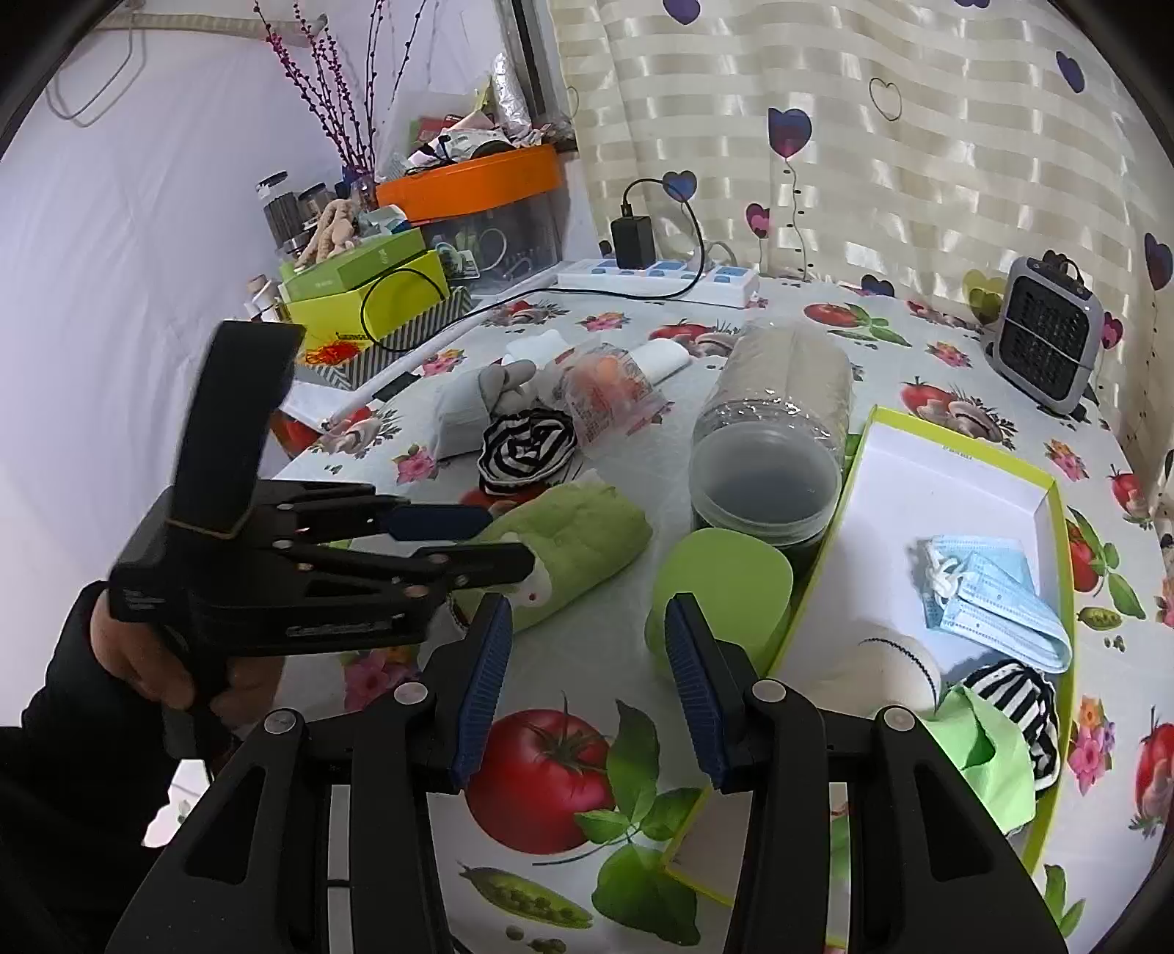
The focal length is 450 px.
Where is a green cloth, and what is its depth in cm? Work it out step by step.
Position in the image: (585, 531)
Edge pixels: (536, 497), (588, 589)
Size in pixels = √((588 − 536)² + (589 − 497)²) = 106 px
Physical size ≈ 5.2 cm
Distance = focal length × physical size ÷ size in pixels = 450 × 5.2 ÷ 106 = 22.1 cm
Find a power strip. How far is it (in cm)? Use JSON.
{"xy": [731, 286], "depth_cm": 43.9}
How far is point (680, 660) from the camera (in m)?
0.101
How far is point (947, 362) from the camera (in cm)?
33.0
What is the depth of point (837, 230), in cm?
41.5
